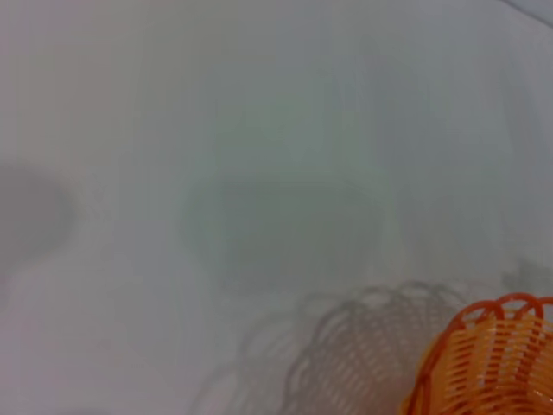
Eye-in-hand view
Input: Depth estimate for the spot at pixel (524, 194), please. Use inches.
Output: 16.5 inches.
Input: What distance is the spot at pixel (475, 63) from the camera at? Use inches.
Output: 17.2 inches.
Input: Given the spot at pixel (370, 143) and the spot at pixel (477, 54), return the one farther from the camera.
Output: The spot at pixel (477, 54).
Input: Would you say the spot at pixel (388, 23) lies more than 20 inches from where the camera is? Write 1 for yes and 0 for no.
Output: 0
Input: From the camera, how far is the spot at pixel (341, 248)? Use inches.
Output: 11.6 inches.
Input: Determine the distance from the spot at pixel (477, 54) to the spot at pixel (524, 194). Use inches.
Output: 4.8 inches.
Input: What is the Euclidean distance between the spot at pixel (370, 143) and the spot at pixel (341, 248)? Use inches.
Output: 3.0 inches.
